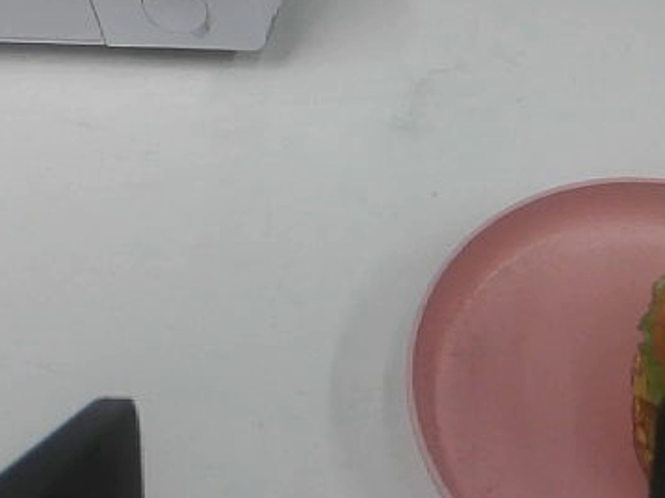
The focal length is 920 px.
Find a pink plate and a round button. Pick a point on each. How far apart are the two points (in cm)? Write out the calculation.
Pink plate: pixel (528, 322), depth ≈ 41.3 cm
Round button: pixel (171, 4), depth ≈ 50.4 cm
Gap in the image plane ≈ 24.3 cm
Depth gap = 50.4 - 41.3 = 9.1 cm
Total distance = √(gap in the image plane² + depth gap²) = √(24.3² + 9.1²) = 25.9 cm
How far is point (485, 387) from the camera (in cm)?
39.4
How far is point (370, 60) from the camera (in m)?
0.54
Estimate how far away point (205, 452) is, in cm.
38.5
